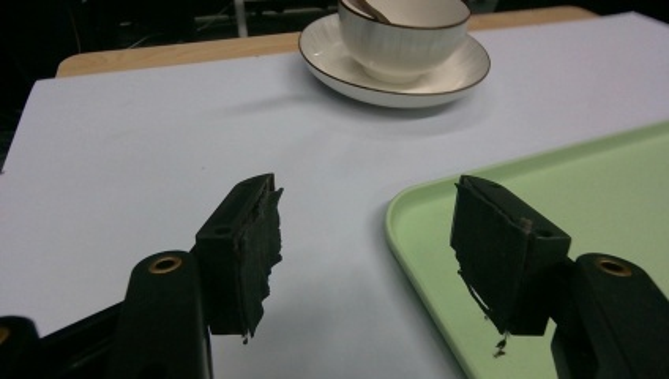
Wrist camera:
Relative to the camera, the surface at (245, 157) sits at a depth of 24.8 centimeters.
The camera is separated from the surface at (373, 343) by 16.2 centimeters.
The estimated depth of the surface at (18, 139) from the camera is 24.8 centimeters.
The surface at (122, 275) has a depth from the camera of 17.8 centimeters.
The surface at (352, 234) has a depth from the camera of 20.6 centimeters.
